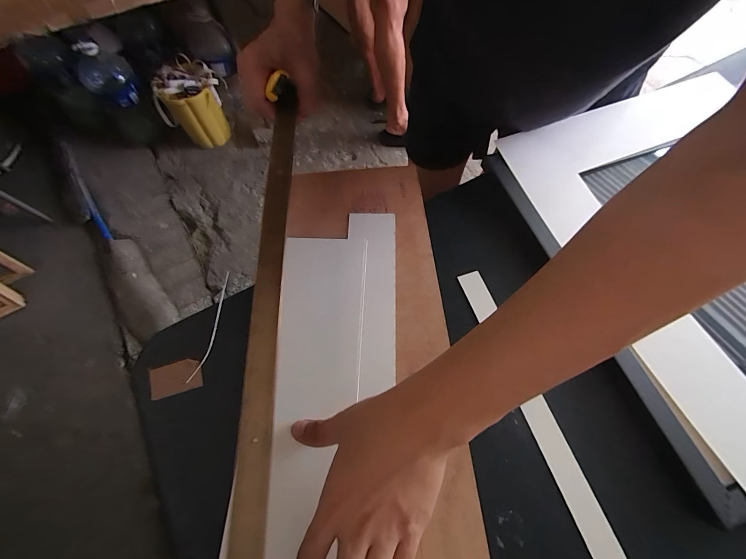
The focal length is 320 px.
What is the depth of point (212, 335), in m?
0.339
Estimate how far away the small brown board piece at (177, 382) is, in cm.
31.8
